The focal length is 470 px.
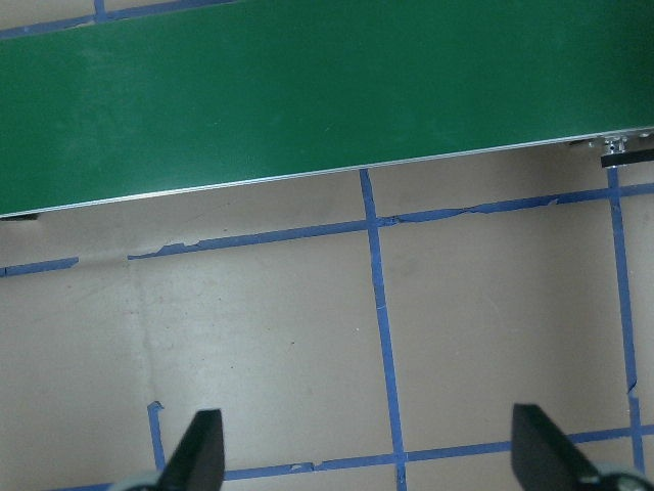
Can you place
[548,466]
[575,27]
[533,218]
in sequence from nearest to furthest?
[548,466] → [575,27] → [533,218]

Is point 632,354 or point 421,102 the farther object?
point 632,354

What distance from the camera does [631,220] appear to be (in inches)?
18.50

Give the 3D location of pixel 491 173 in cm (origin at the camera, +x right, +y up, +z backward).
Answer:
(16.0, 7.1, -47.3)

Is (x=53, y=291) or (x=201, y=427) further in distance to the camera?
(x=53, y=291)

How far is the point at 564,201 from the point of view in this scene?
471 millimetres

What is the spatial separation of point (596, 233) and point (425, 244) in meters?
0.170

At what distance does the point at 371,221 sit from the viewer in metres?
0.479

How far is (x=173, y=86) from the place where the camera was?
40.9 cm

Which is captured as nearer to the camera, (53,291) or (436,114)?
(436,114)

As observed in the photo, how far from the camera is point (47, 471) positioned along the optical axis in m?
0.505

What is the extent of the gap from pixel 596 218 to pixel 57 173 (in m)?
0.510

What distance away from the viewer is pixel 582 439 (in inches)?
19.01

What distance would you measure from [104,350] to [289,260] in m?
0.218

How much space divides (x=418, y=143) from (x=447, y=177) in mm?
88

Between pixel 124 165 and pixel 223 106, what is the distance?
101mm

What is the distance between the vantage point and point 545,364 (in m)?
0.480

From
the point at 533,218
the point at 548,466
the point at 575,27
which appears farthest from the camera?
the point at 533,218

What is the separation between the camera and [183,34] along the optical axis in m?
0.407

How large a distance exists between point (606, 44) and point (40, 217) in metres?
0.560

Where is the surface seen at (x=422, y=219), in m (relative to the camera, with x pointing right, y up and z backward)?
(0.092, 0.026, -0.477)

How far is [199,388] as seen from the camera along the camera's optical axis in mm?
494

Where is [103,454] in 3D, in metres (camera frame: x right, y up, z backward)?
(-0.243, -0.224, -0.502)
